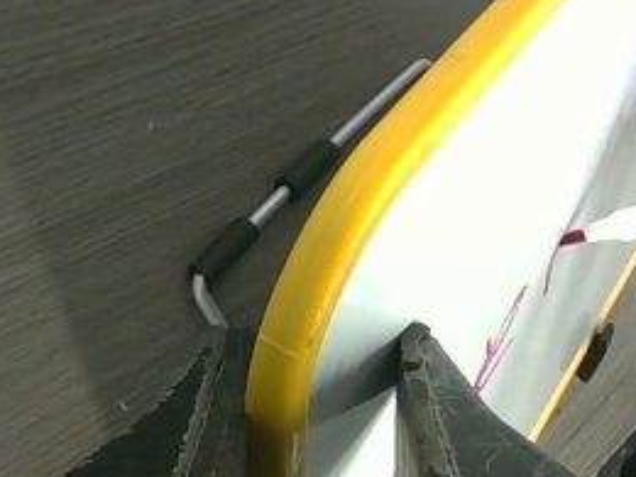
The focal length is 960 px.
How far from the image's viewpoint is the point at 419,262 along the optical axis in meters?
0.129

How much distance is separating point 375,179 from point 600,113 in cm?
10.8

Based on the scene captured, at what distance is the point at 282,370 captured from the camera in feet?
0.356

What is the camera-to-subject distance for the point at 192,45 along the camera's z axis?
0.998ft

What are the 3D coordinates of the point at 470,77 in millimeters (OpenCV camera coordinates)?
(19, -20, 120)

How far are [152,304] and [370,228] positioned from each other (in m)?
0.198

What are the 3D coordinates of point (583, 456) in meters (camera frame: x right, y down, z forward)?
(0.137, 0.112, 0.491)

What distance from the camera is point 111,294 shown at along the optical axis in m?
0.285

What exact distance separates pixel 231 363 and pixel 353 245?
31mm

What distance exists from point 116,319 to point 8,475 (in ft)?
0.173

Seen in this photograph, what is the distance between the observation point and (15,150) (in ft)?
0.859

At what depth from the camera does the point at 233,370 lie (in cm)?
12.4

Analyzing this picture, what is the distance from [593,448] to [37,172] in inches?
13.54

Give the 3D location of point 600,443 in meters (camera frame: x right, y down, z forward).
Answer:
(0.149, 0.108, 0.504)

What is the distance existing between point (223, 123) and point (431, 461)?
0.230m

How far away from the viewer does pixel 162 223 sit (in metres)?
0.297

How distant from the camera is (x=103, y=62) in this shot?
0.281 m

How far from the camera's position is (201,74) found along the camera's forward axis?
1.007 ft
